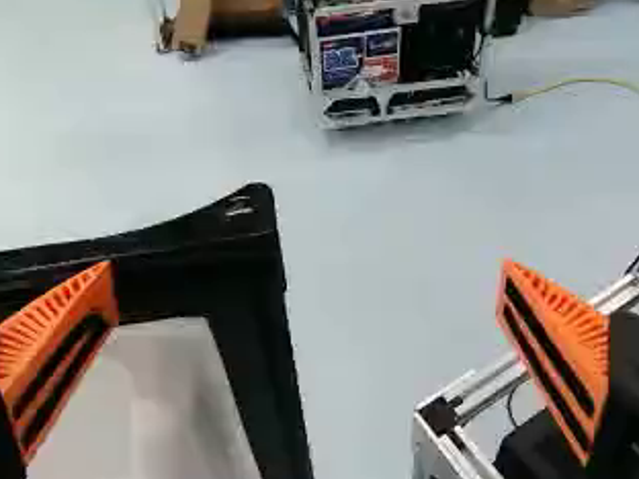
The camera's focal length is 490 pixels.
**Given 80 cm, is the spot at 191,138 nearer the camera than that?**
No.

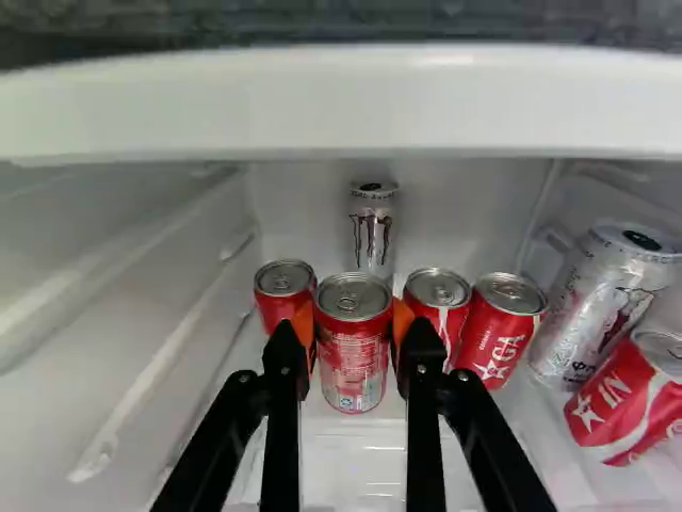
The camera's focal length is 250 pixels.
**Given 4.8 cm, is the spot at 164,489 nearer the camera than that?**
No.

